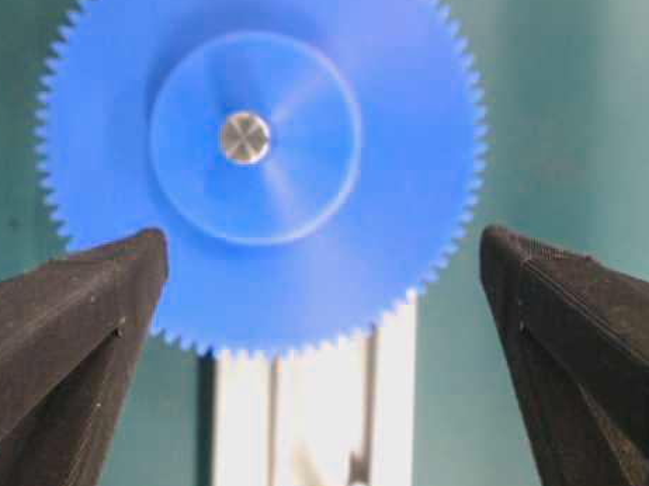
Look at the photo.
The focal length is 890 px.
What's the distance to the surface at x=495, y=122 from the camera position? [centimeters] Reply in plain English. The range from the camera to the surface at x=495, y=122 is 28.4 cm.
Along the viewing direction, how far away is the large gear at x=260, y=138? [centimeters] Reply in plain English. The camera sees the large gear at x=260, y=138 at a depth of 21.0 cm.
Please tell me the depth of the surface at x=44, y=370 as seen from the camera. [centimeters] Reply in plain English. The camera sees the surface at x=44, y=370 at a depth of 11.7 cm.
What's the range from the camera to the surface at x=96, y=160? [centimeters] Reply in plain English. The surface at x=96, y=160 is at a depth of 23.4 cm.
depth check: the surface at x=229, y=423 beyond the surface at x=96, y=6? Yep.
